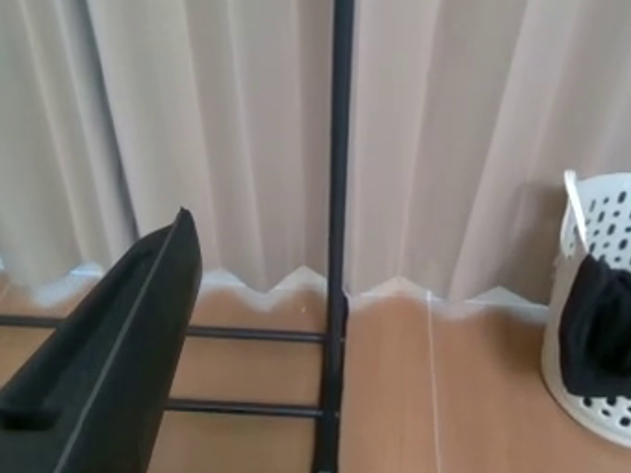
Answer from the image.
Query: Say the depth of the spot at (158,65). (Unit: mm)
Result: around 940 mm
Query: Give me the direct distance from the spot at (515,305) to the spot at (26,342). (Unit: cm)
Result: around 92.5 cm
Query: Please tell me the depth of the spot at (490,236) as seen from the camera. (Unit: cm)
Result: around 109.1 cm
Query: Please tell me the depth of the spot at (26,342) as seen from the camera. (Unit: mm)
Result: around 1126 mm
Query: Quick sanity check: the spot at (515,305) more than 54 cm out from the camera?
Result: yep
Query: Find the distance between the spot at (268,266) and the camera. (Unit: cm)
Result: around 114.6 cm
